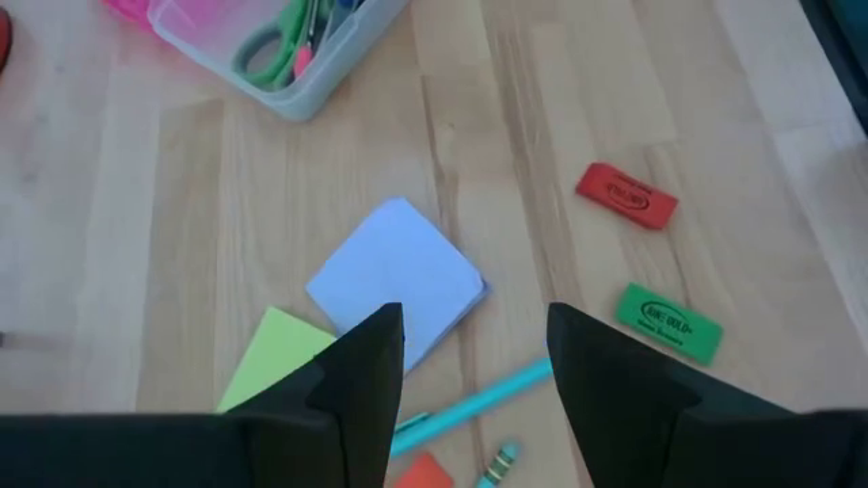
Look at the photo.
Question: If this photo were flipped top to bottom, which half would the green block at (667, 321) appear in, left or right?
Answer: right

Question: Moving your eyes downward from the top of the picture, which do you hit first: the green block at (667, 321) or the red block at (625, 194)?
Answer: the red block

